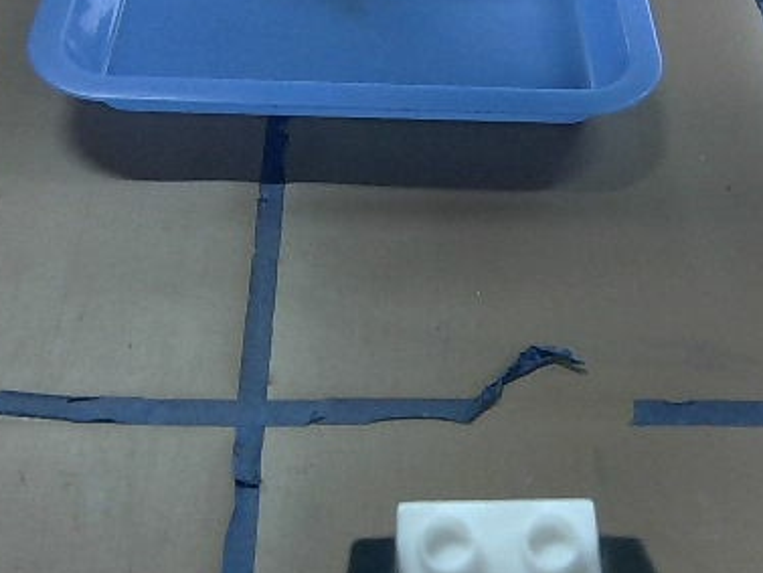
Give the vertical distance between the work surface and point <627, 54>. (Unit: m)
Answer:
0.032 meters
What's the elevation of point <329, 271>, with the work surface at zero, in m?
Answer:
0.000 meters
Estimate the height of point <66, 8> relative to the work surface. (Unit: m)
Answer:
0.028 meters
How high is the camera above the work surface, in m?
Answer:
0.301 meters
